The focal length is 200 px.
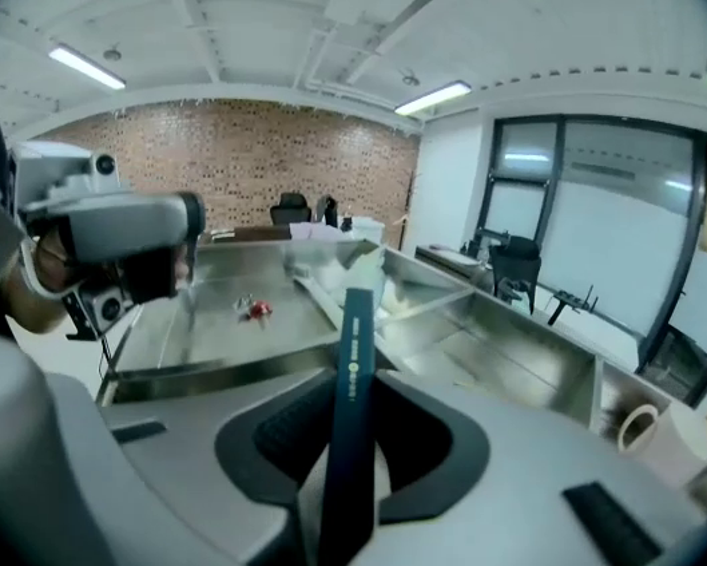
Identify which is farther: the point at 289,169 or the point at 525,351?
the point at 289,169

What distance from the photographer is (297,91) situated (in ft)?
7.742

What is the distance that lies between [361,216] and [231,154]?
2634mm

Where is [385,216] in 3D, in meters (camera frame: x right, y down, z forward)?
(0.676, -1.406, 4.091)

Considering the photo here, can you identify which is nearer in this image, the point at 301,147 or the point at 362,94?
the point at 362,94

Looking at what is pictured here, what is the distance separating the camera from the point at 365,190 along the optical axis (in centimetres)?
369.6

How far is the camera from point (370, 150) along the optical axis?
332.7 centimetres

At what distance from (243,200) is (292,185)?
89.2cm

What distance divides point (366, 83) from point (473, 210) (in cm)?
253.4

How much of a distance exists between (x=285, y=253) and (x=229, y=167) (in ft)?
11.565

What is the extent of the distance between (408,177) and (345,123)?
1.652 metres

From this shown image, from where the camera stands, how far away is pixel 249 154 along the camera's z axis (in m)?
2.787

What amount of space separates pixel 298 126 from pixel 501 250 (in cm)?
347.6

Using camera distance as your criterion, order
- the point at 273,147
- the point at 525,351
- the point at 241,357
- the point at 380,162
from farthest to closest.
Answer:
the point at 380,162 > the point at 273,147 > the point at 525,351 > the point at 241,357

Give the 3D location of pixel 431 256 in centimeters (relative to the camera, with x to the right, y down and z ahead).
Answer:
(84.3, -28.5, 210.5)

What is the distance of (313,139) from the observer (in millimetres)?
2967

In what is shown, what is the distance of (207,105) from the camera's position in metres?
2.152

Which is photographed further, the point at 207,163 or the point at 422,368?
the point at 207,163

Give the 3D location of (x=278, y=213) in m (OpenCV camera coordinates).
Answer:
(-0.974, -0.891, 2.446)

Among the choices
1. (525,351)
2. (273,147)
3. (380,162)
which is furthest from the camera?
(380,162)

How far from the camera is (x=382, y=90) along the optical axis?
240.0 cm

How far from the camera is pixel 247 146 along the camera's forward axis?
106.78 inches

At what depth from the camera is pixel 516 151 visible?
1978mm
